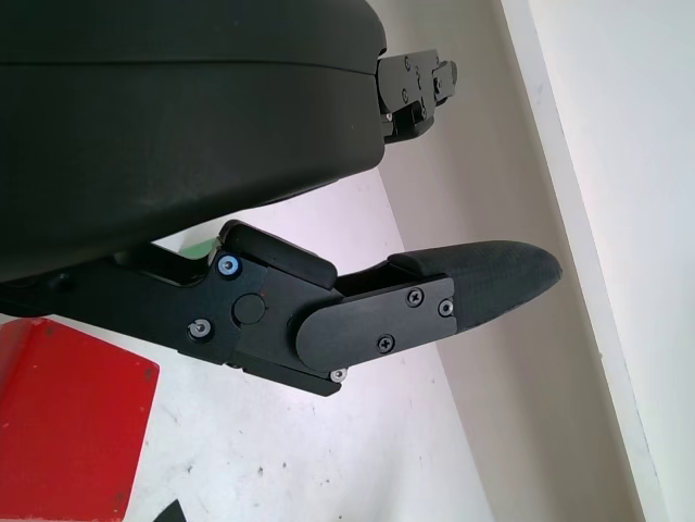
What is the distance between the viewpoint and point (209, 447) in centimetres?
21.3

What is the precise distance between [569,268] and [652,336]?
139 mm

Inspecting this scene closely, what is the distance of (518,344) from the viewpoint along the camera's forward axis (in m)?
0.62

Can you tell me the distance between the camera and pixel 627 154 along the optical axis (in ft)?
1.70

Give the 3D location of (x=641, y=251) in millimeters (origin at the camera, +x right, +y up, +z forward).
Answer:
(375, 7, 538)

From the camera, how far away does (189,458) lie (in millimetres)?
199

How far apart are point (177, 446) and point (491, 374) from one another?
0.54 meters

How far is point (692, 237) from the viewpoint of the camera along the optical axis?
0.52 m

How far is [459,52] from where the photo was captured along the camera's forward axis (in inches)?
21.62

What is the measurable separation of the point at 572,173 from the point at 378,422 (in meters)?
0.37

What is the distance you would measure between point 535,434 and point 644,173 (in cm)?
40.0

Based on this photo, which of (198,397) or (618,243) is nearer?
(198,397)

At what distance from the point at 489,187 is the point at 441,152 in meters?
0.08

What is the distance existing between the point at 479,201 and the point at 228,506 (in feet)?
1.62

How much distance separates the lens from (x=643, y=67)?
0.49m

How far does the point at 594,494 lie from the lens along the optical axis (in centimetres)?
63.9

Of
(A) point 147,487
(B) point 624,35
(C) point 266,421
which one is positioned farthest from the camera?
(B) point 624,35

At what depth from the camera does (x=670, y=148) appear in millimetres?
504

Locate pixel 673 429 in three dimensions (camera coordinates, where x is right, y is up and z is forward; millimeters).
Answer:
(446, -234, 576)

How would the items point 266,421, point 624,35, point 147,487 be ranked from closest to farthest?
1. point 147,487
2. point 266,421
3. point 624,35

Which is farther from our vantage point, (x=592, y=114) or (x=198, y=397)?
(x=592, y=114)

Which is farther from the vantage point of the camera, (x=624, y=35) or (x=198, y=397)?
(x=624, y=35)

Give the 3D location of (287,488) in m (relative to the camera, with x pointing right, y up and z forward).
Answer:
(-0.037, -0.143, 0.262)
